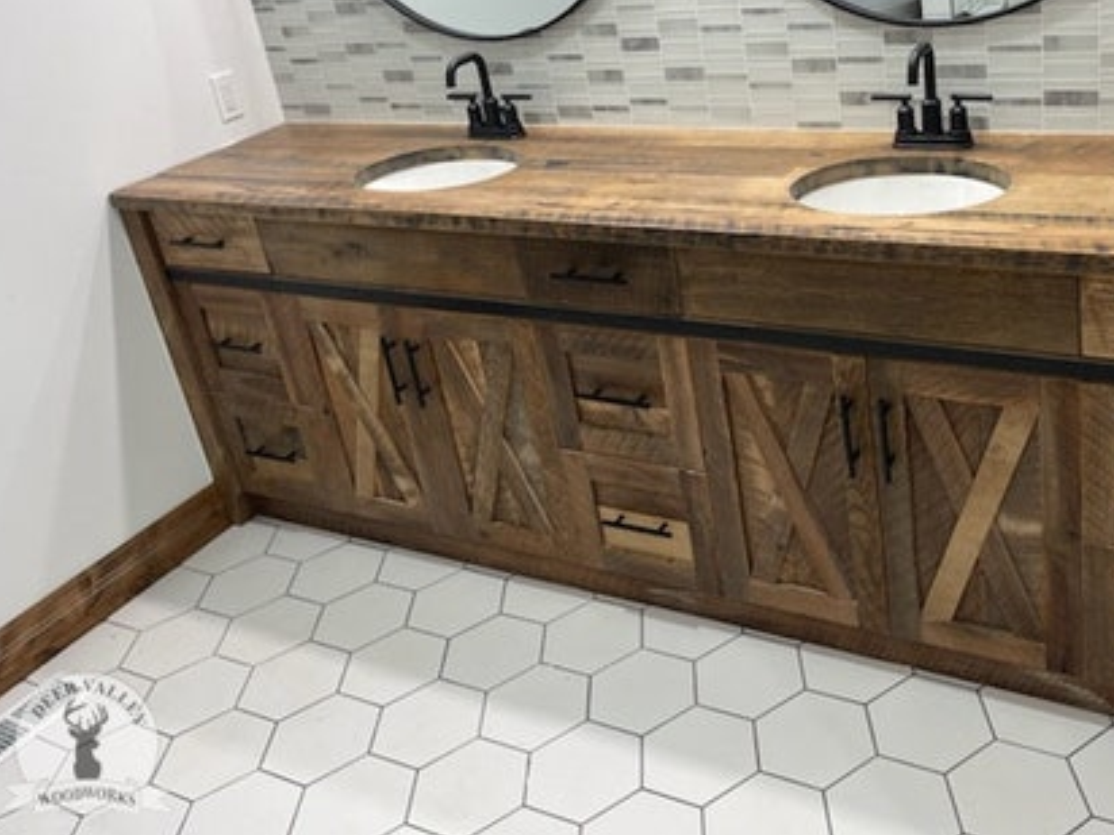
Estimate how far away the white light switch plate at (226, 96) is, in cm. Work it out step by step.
Endpoints: (219, 70), (235, 121)
Physical span ≈ 11.8 cm
Span in the image = √((235 − 219)² + (121 − 70)²) = 53 px
Focal length ≈ 1130 px
Distance = focal length × physical span ÷ span in the image = 1130 × 11.8 ÷ 53 = 251.6 cm
